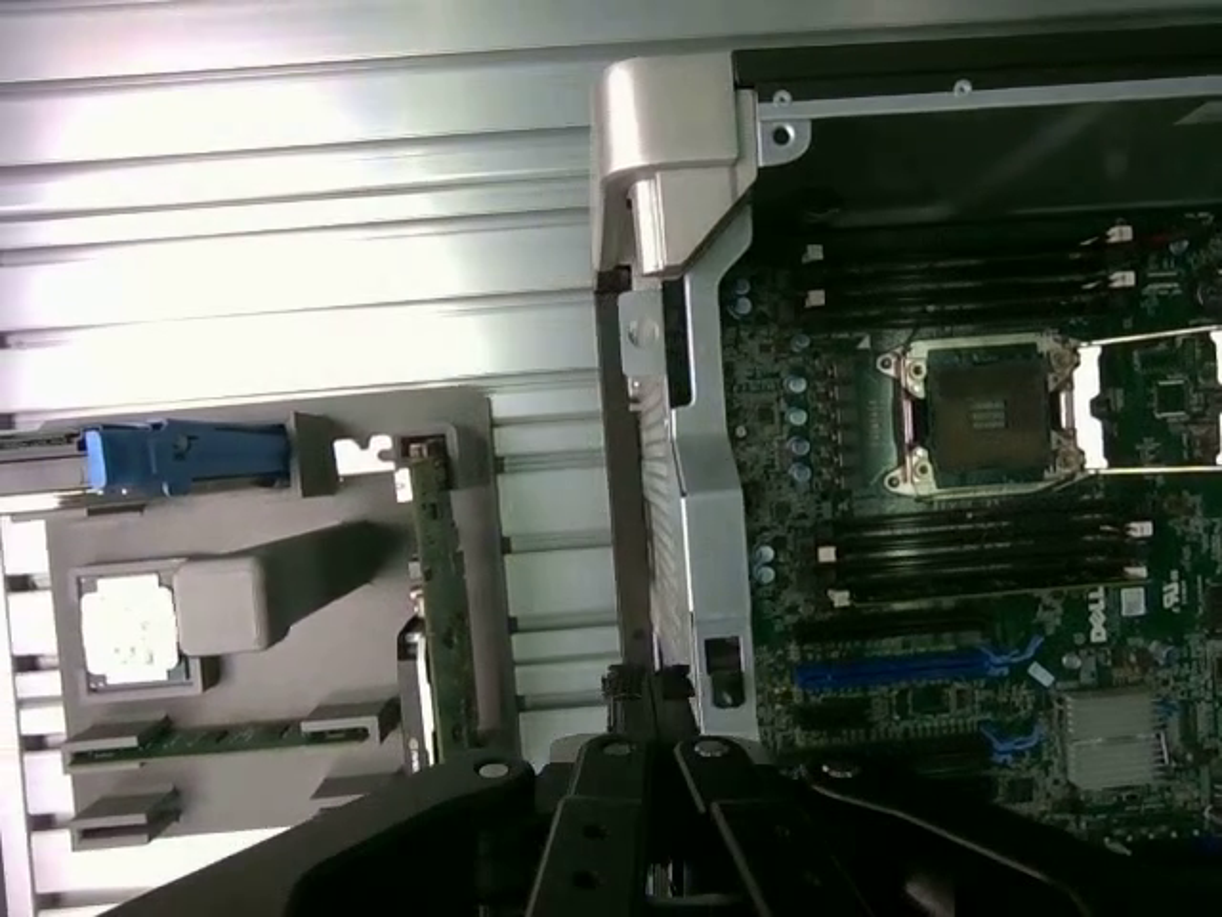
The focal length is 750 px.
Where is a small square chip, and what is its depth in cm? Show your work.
Position in the image: (990, 415)
Edges: (929, 417), (1049, 413)
Size in the image = sqrt((1049 - 929)^2 + (417 - 413)^2) = 120 px
Physical size: about 5.8 cm
Distance = focal length * physical size / size in the image = 750 * 5.8 / 120 = 36.2 cm
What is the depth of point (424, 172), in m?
0.368
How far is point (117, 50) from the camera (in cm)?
36.6
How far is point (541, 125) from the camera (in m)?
0.367
